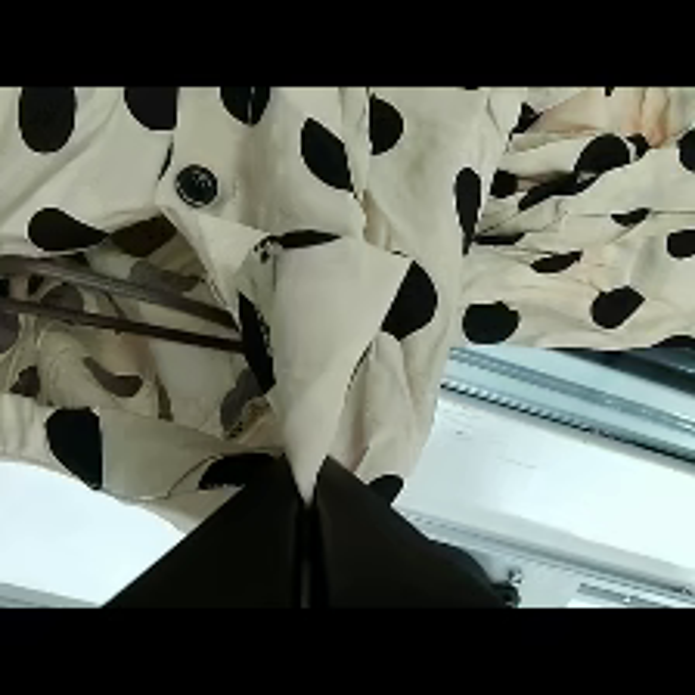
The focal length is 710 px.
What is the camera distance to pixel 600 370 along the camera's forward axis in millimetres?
447

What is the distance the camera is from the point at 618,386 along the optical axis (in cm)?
45.3

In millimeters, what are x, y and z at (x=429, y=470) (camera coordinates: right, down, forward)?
(84, 55, 465)

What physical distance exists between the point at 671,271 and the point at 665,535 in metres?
0.20

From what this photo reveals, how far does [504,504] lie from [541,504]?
0.085 feet

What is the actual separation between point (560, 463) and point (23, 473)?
0.34 meters

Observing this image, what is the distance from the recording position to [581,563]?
0.51 m

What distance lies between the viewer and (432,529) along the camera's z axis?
48.7 cm

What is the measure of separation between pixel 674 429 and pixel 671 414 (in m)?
0.01

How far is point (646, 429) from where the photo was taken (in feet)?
1.53

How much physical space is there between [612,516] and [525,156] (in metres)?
0.26

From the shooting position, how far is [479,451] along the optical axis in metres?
0.46

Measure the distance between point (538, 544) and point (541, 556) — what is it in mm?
12

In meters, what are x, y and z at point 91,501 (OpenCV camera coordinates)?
(-0.124, 0.068, 0.421)

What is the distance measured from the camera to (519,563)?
1.645 ft

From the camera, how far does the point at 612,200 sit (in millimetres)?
375

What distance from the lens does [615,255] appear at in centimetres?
39.3

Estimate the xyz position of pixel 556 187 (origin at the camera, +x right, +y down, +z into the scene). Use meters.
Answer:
(0.132, -0.102, 0.369)
